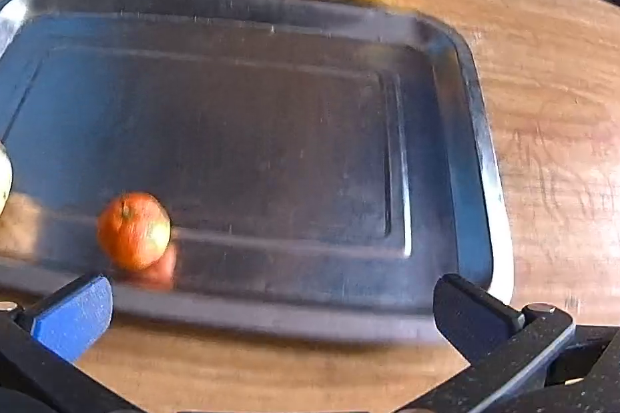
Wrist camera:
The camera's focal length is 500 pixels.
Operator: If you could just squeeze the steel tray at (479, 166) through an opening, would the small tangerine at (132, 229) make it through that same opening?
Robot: Yes
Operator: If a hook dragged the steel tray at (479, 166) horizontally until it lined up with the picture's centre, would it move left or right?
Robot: Left
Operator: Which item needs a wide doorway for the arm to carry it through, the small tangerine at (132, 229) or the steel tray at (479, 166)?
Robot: The steel tray
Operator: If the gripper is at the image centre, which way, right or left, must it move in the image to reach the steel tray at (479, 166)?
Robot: Right
